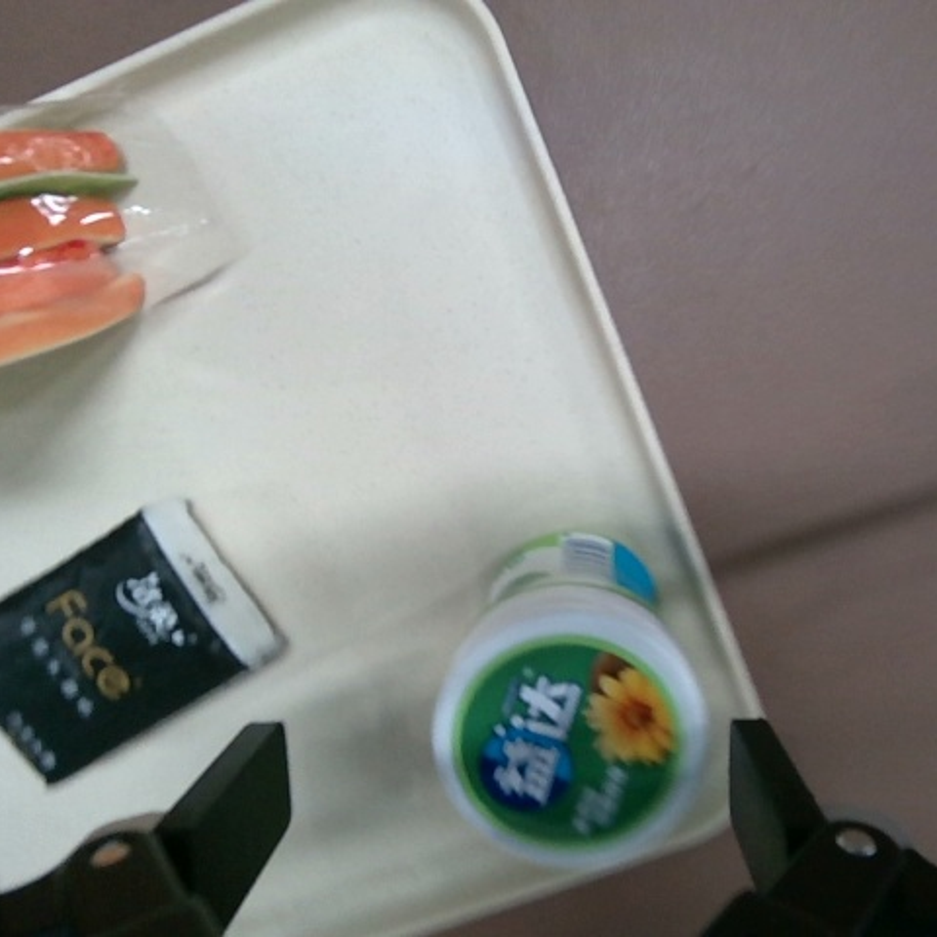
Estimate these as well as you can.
Lining up the fingers on the green gum at [572, 729] means moving them 1.2cm to the right and 0.1cm down.
Measured from the camera, the green gum at [572, 729] is 15.6cm away.
